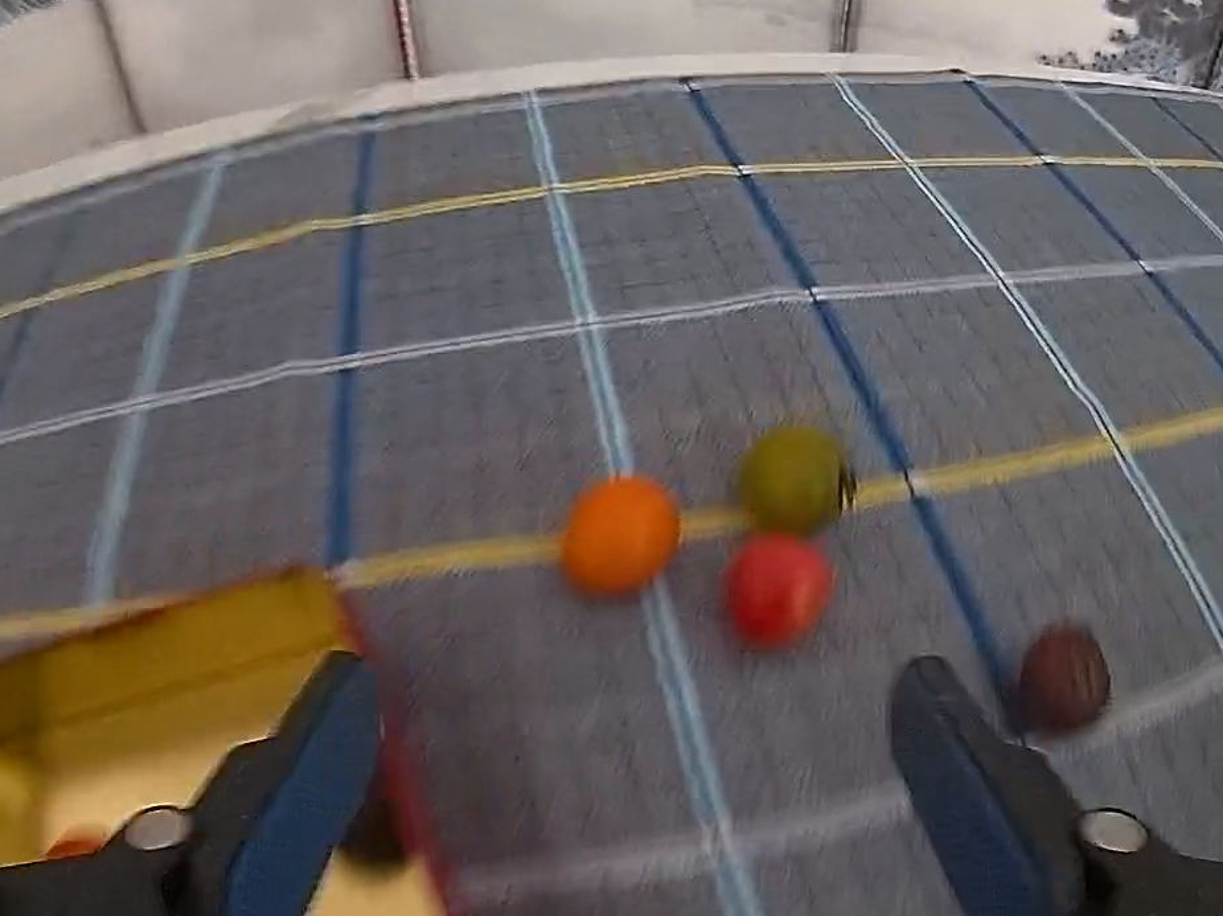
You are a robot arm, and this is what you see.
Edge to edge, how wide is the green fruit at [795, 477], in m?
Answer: roughly 0.039 m
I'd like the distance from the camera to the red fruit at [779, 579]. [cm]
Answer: roughly 24.2 cm
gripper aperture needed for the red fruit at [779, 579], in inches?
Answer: roughly 1.3 in
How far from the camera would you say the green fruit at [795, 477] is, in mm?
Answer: roughly 264 mm
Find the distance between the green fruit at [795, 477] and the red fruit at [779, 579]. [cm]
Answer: roughly 3.8 cm
